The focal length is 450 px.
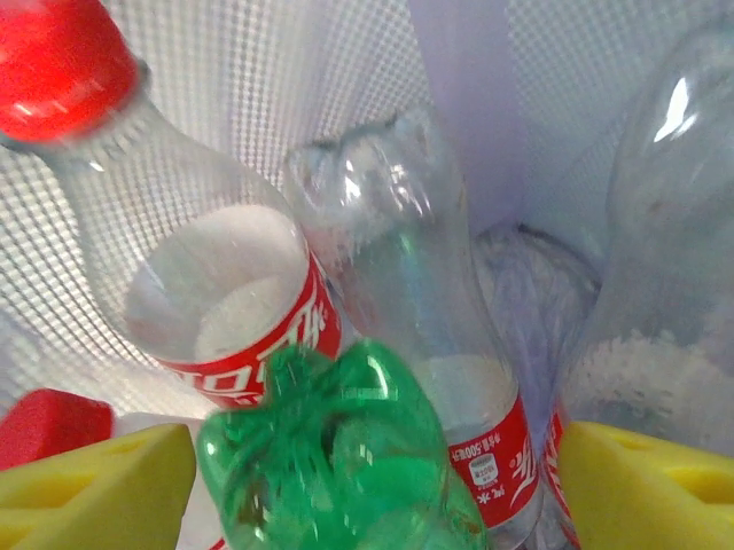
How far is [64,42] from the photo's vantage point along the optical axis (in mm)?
73

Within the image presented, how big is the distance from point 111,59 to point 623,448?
0.113 m

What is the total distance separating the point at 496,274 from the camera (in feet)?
0.851

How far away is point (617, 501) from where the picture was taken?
7.3cm

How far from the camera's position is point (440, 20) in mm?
128

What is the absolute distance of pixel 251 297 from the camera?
122mm

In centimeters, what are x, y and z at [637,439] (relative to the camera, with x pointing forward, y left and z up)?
(8.1, -4.9, -2.9)

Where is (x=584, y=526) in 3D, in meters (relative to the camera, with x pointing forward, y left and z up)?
(0.084, -0.041, -0.047)

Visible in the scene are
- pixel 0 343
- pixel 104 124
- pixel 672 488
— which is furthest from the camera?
pixel 0 343

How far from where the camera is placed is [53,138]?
8.1cm

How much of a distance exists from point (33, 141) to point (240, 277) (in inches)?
2.11

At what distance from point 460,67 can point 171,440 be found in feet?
0.441

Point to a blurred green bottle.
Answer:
(333,458)

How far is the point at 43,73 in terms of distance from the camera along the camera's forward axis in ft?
0.242

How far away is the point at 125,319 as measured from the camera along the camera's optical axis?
0.115 m

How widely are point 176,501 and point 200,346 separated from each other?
0.042m

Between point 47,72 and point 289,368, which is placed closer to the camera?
point 47,72

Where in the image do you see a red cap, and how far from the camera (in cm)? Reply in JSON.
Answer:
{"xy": [57, 63], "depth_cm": 7.4}

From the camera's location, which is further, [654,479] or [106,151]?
[106,151]
